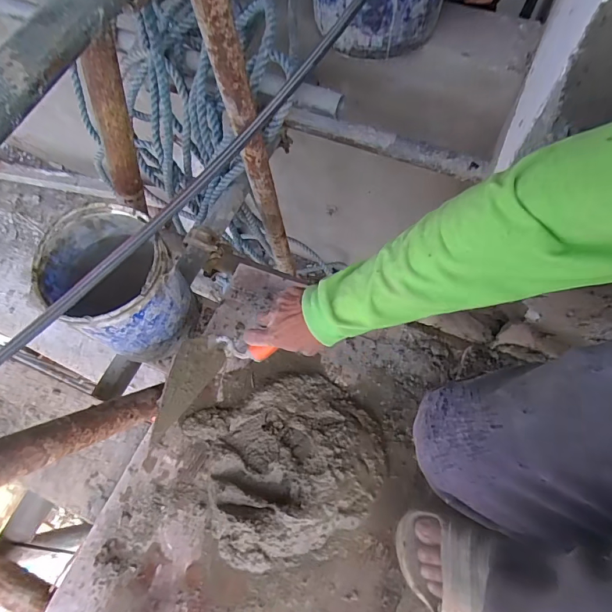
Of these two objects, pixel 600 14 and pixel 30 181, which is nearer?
pixel 600 14

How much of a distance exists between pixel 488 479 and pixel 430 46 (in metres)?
0.80

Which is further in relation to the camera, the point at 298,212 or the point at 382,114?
the point at 298,212

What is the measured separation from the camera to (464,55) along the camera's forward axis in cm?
79.4

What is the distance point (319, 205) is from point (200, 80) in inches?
27.04

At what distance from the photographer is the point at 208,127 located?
792 mm

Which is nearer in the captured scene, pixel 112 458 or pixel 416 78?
pixel 112 458

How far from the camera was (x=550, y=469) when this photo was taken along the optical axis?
316 mm

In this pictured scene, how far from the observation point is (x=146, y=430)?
2.043 feet

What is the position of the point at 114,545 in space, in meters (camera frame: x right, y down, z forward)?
(-0.261, 0.327, 0.539)

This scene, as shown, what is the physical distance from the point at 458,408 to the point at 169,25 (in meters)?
0.87

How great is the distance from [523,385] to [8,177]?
230.2cm

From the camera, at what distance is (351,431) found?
1.908 feet

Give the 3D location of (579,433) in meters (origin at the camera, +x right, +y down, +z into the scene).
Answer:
(0.216, 0.101, 0.313)

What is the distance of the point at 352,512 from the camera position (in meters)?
0.54

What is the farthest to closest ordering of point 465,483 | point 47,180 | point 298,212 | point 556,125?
point 47,180 > point 298,212 > point 556,125 > point 465,483

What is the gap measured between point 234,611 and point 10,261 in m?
2.03

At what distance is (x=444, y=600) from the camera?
0.46m

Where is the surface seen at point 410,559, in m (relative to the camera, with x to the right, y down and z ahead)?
(0.130, 0.316, 0.493)

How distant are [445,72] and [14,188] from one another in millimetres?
2099

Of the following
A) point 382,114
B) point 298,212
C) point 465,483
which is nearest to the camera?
point 465,483

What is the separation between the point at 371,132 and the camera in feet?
2.61

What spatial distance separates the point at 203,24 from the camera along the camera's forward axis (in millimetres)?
506
